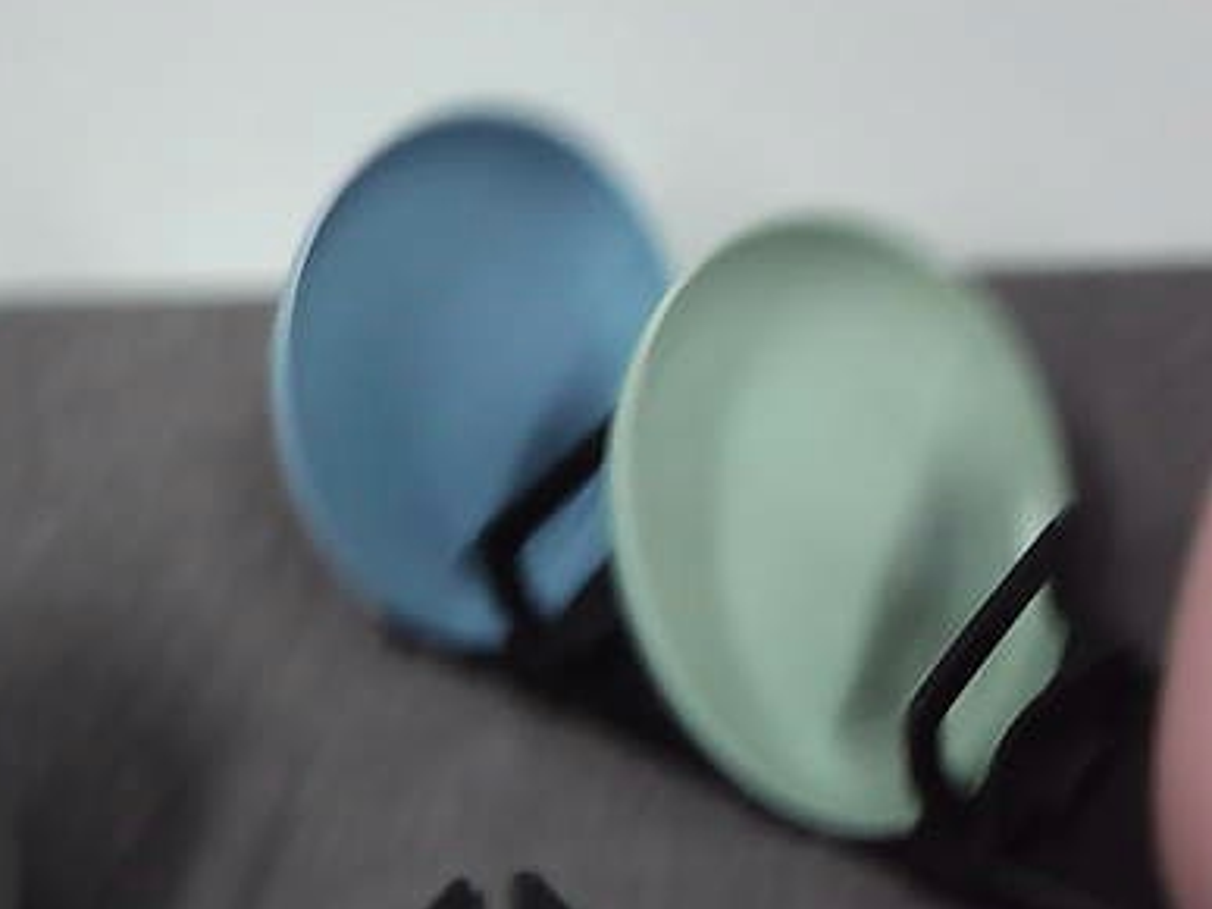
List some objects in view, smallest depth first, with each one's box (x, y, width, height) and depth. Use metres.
- green plate: [608, 219, 463, 618]; 0.474 m
- blue plate: [272, 113, 395, 536]; 0.539 m

